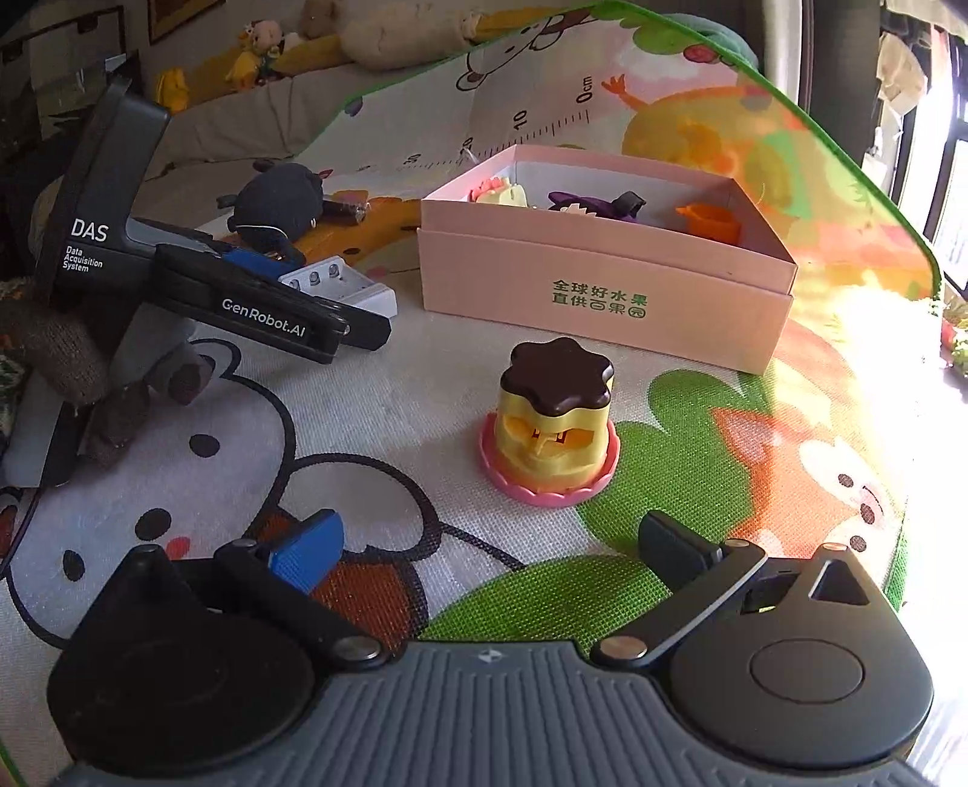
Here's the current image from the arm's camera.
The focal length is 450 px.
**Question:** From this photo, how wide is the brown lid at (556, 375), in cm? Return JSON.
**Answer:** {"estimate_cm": 3.8}

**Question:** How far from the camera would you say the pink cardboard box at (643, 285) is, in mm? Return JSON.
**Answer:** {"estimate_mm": 203}

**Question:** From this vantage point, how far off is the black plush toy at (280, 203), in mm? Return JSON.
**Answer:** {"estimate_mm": 316}

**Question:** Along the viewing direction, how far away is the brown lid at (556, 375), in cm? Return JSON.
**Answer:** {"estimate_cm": 14.7}

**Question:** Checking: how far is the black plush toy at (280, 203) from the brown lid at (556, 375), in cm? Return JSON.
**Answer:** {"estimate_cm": 30.1}

